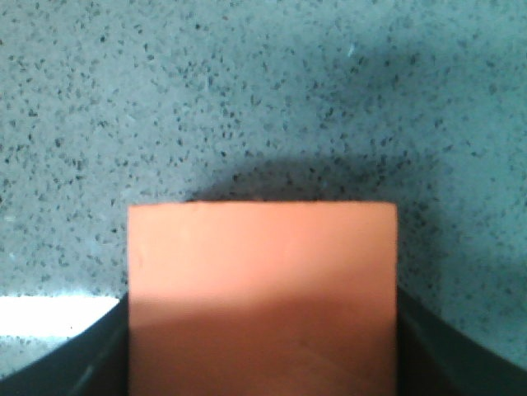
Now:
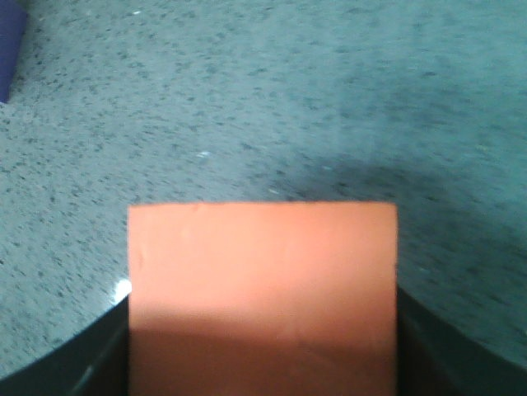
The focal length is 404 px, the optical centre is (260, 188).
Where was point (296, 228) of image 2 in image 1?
moved
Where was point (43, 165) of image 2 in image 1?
out of view
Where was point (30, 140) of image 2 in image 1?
out of view
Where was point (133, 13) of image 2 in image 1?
out of view
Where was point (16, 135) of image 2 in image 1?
out of view
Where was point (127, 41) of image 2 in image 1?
out of view
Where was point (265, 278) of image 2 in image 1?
moved
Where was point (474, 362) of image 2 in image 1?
on the gripper
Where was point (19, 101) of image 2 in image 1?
out of view
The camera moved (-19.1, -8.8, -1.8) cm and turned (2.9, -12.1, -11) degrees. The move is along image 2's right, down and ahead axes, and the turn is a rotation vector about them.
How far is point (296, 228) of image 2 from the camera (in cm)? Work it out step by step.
Match in image 1: it moved, so can't triangulate
Estimated depth ≈ 8.9 cm
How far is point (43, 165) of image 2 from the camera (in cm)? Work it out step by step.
Match in image 1: out of view, so can't triangulate
Estimated depth ≈ 23.8 cm
